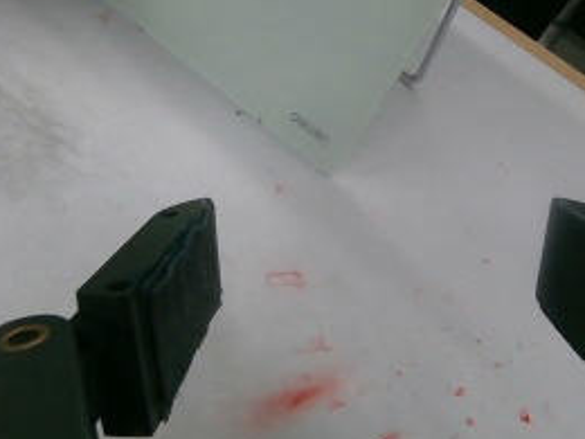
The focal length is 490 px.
Is point x=77, y=68 at less than 10 cm from the camera?
(A) No
(B) Yes
A

Is the separation between point x=286, y=271 and the camera under 33 cm?
(A) No
(B) Yes
B

What's the camera depth reading for point x=329, y=57?
(A) 41.9 cm
(B) 21.2 cm
(C) 82.8 cm
(D) 163.4 cm
B

What's the camera's distance to point x=21, y=383?
(A) 1.1 cm
(B) 1.9 cm
(C) 3.4 cm
(D) 5.9 cm
D

Would you say point x=565, y=14 is behind point x=264, y=354, depth-wise, from the camera's view?
(A) No
(B) Yes
B

